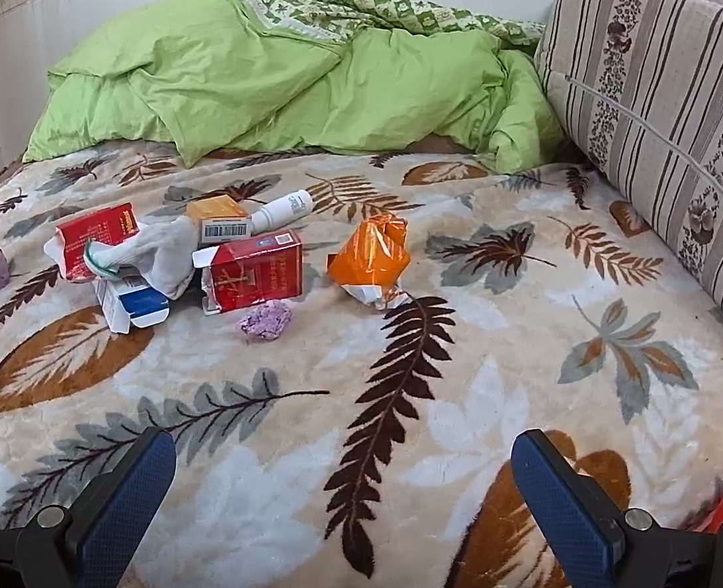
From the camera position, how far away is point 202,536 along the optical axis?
0.581 ft

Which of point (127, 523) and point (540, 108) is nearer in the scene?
point (127, 523)

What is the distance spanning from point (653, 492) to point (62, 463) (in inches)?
15.40

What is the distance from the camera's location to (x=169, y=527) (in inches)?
6.96

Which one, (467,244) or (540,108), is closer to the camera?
(467,244)

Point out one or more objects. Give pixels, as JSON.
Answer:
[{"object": "striped cushion", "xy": [714, 146]}]

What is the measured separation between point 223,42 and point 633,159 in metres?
0.703

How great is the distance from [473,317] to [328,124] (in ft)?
1.600

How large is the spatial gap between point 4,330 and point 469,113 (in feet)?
2.614

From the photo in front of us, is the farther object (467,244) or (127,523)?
(467,244)

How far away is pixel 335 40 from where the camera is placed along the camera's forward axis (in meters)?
0.644

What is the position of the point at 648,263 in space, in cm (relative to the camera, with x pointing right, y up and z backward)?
(37.8, 4.4, -43.7)

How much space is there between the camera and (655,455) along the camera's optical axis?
22.0 cm

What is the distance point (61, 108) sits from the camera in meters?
0.613

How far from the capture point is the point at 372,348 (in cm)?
29.4

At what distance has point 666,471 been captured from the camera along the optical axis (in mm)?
210

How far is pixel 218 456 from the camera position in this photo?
213 mm

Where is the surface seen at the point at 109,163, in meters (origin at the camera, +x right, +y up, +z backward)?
(-0.446, 0.238, -0.599)
